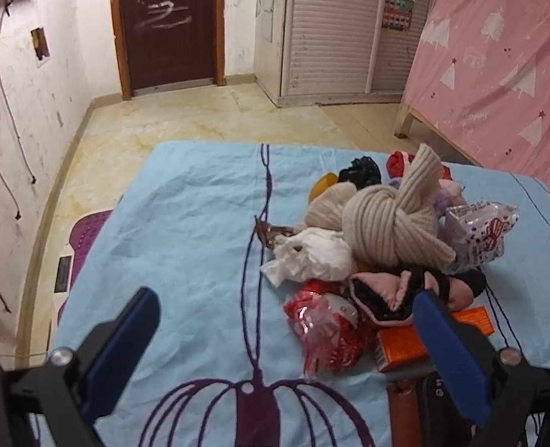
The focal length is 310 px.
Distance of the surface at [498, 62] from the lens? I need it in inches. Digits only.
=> 42.8
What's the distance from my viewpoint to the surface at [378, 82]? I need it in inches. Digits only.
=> 88.7
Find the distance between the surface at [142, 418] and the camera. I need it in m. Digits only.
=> 0.148
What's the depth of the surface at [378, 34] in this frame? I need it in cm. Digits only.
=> 189.8
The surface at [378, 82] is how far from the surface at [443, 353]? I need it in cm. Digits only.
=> 260.2
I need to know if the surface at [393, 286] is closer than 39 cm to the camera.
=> Yes.
